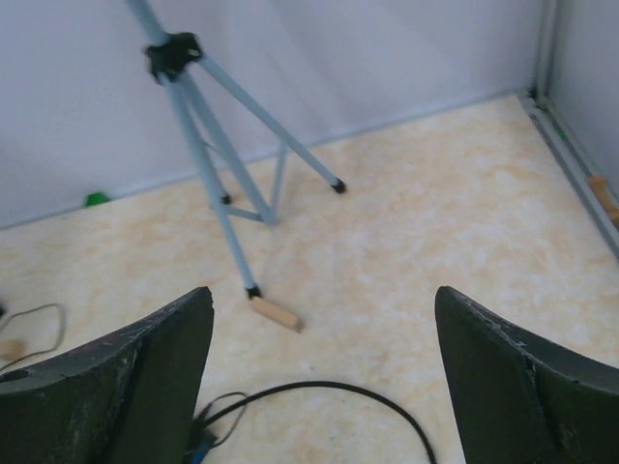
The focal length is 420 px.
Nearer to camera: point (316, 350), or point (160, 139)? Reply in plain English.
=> Point (316, 350), by the look of it.
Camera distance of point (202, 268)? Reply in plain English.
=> Around 26 inches.
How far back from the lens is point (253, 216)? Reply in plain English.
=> Roughly 25 inches.
